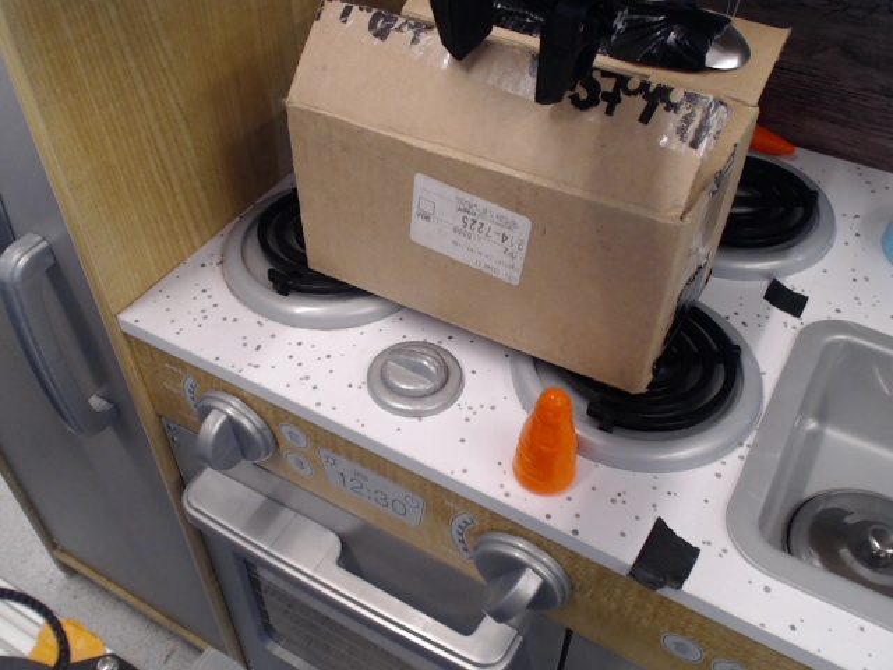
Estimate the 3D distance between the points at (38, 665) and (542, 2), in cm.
30.1
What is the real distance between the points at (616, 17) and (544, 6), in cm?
3.2
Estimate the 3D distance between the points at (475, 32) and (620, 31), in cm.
8.2
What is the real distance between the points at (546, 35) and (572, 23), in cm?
1.6
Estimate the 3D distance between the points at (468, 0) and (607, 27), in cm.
7.5
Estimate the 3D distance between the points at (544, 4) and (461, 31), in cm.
5.2
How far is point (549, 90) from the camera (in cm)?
36.7
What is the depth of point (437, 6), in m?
0.374
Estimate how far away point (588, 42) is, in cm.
34.6
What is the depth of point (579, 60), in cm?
37.0
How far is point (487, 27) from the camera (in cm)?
39.9
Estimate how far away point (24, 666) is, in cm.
26.6
